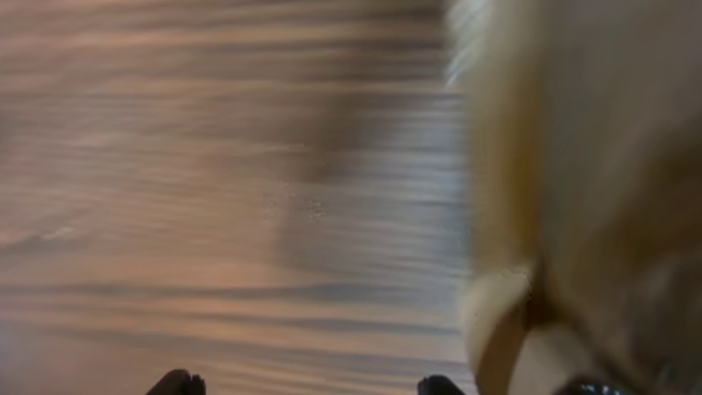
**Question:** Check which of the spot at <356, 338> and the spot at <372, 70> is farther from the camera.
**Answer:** the spot at <356, 338>

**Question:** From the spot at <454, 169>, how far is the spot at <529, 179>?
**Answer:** about 0.5 in

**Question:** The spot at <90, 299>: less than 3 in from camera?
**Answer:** no

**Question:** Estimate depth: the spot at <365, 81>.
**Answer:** about 3.6 in

